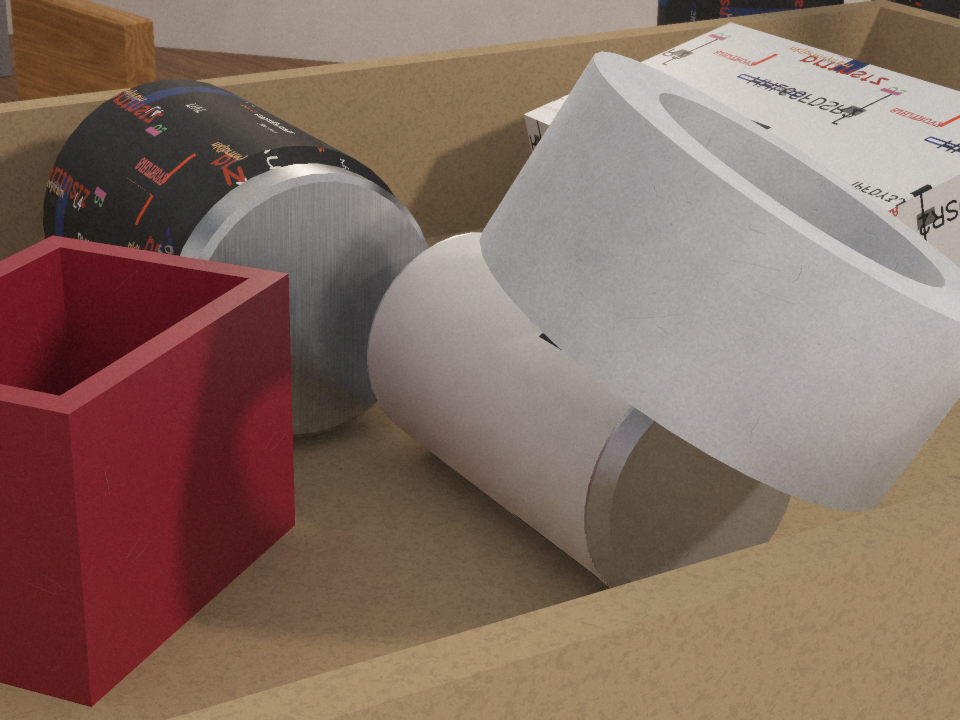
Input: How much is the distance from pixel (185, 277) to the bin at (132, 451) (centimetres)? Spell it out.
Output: Eight centimetres.
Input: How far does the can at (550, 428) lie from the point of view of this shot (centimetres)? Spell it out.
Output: Forty-five centimetres.
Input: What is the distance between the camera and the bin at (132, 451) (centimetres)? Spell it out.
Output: Forty-two centimetres.
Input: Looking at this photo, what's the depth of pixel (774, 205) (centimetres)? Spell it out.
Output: Thirty-seven centimetres.
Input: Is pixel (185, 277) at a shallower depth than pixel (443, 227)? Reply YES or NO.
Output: YES.
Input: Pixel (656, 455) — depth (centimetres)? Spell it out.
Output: Forty-four centimetres.
